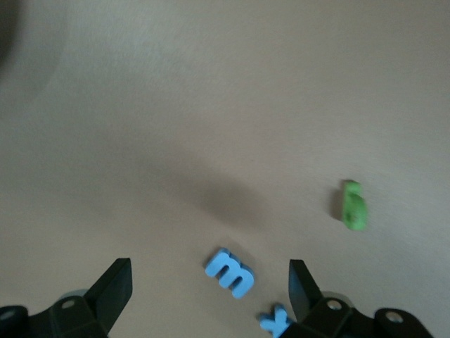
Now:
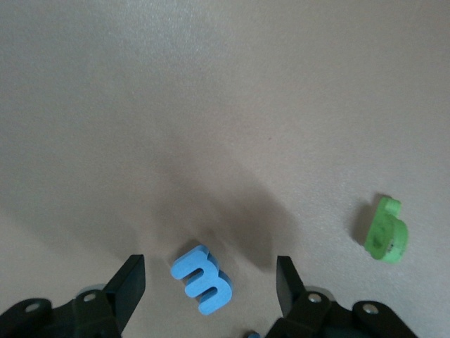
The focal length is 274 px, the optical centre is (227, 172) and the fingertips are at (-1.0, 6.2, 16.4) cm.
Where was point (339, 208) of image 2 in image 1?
[315, 196]
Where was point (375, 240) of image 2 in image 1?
[348, 215]
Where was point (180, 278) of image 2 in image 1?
[213, 275]
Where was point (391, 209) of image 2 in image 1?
[353, 190]
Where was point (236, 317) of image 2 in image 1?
[262, 294]
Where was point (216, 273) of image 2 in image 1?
[239, 266]
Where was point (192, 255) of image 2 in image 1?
[218, 257]
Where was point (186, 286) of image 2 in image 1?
[219, 280]
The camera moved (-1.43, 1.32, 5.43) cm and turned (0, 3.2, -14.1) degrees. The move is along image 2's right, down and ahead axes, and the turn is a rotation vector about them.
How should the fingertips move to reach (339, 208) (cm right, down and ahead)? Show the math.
In image 1: (315, 196)
Lens distortion: small
Without the rotation = (315, 196) rotated by (0, -3.2, 14.1) degrees = (290, 214)
Disparity in x = 290 − 339 = -49 px
Pixels from centre = 290 − 227 = 63 px
Depth = (focal length × move right − pixels from centre × move ahead) ÷ disparity = (274 × (-1.43) − 63 × 5.43) ÷ (-49) = (-391.82 − 342.09) ÷ (-49) = -733.91 ÷ (-49) = 15.0 cm
Right of the camera = (x − centre x) × depth ÷ focal length = (339 − 227) × 15.0 ÷ 274 = 6.1 cm
Down from the camera = (y − centre y) × depth ÷ focal length = (208 − 172) × 15.0 ÷ 274 = 2.0 cm
From the fingertips = (right, down, depth) − fingertips = (6.1, 2.0, 15.0) − (-1.0, 6.2, 16.4) = (7.1, -4.2, -1.4) cm
Between the fingers? no
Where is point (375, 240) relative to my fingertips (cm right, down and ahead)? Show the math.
In image 1: (348, 215)
Lens distortion: small
Without the rotation = (348, 215) rotated by (0, -3.2, 14.1) degrees = (317, 240)
Disparity in x = 317 − 375 = -58 px
Pixels from centre = 317 − 227 = 90 px
Depth = (focal length × move right − pixels from centre × move ahead) ÷ disparity = (274 × (-1.43) − 90 × 5.43) ÷ (-58) = (-391.82 − 488.7) ÷ (-58) = -880.52 ÷ (-58) = 15.2 cm
Right of the camera = (x − centre x) × depth ÷ focal length = (375 − 227) × 15.2 ÷ 274 = 8.2 cm
Down from the camera = (y − centre y) × depth ÷ focal length = (240 − 172) × 15.2 ÷ 274 = 3.8 cm
From the fingertips = (right, down, depth) − fingertips = (8.2, 3.8, 15.2) − (-1.0, 6.2, 16.4) = (9.2, -2.4, -1.2) cm
Between the fingers? no
